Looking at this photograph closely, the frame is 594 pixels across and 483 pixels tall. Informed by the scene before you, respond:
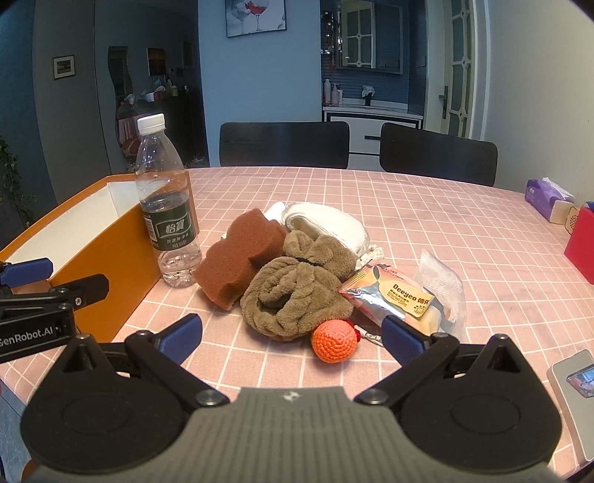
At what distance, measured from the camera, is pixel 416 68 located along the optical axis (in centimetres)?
168.0

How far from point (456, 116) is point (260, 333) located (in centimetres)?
176.3

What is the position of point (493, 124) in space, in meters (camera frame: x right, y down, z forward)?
(0.833, -0.536, 0.880)

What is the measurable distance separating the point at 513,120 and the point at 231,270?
1099 millimetres

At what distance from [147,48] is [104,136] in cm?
112.3

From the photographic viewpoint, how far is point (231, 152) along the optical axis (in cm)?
82.0

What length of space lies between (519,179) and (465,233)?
58.5cm

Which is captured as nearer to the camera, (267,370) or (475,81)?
(267,370)

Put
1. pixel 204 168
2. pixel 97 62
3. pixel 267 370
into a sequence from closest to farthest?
pixel 267 370, pixel 204 168, pixel 97 62

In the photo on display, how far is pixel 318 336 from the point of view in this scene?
0.885ft

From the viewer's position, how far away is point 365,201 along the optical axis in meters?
0.595

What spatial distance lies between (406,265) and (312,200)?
270 mm

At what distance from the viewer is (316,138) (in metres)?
0.785

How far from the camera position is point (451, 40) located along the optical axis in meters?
1.213

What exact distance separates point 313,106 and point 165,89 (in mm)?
1792

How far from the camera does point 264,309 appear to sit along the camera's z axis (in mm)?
318

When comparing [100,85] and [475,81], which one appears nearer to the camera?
[475,81]

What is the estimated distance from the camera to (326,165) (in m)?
0.801

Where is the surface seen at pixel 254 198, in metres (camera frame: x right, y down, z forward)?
(-0.095, -0.117, 0.612)

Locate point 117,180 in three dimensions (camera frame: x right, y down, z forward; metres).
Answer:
(-0.355, -0.137, 0.453)

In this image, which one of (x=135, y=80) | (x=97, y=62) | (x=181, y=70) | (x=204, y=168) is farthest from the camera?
(x=181, y=70)

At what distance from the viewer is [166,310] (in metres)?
0.336

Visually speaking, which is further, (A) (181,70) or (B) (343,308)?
(A) (181,70)
